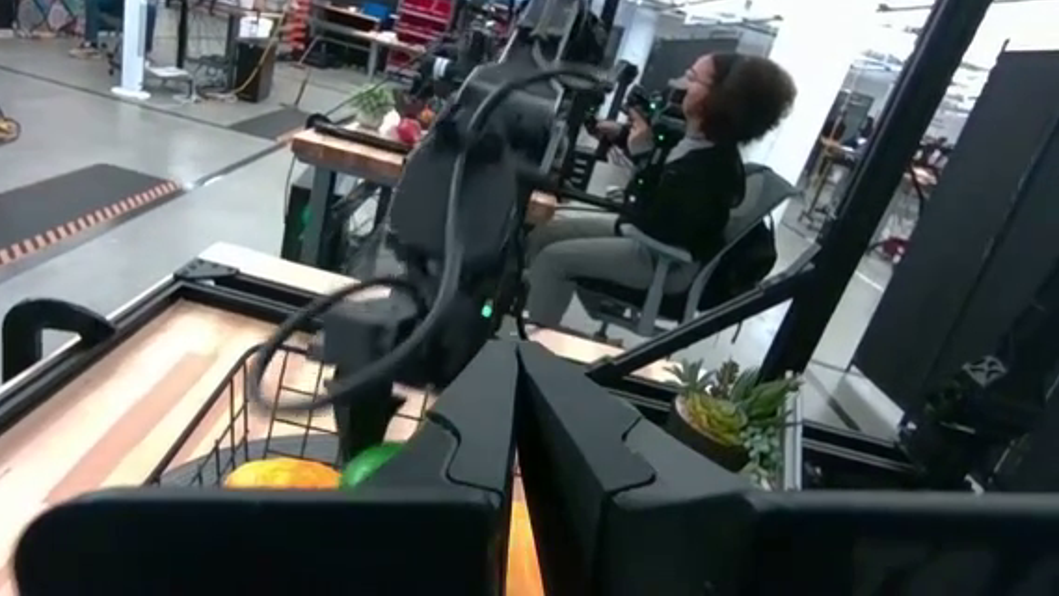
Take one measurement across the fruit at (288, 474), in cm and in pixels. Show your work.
Actual span ≈ 7.5 cm
Edge pixels: (229, 474), (337, 474)
Span in pixels = 337 − 229 = 108 px
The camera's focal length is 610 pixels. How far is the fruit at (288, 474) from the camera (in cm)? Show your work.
Depth = focal length × actual span / span in pixels = 610 × 7.5 / 108 = 42.4 cm
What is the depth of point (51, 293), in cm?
218.1
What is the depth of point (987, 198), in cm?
258.4
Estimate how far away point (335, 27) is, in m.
5.227
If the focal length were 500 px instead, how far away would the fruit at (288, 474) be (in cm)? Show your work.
Depth = focal length × actual span / span in pixels = 500 × 7.5 / 108 = 34.7 cm
